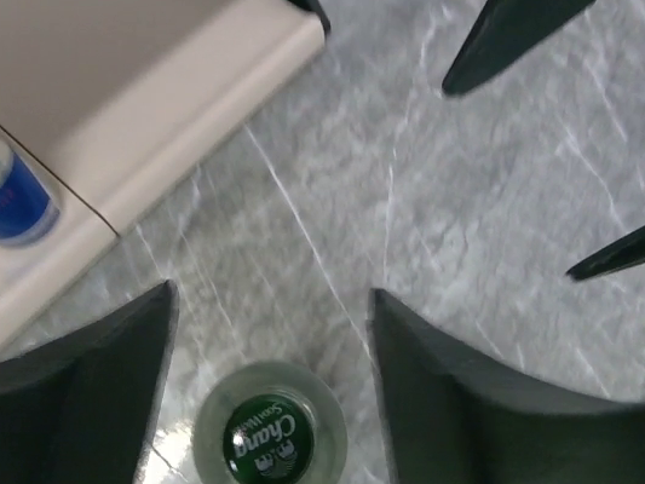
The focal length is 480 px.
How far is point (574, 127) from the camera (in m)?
0.382
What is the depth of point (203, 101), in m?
0.350
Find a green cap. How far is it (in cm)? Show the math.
Location: (269, 431)
Edge pixels: (223, 443), (314, 443)
Span in the image = 314 − 223 = 91 px
True span ≈ 2.6 cm
Distance from the camera = focal length × true span ÷ span in the image = 480 × 2.6 ÷ 91 = 13.7 cm
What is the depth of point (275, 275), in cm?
32.9
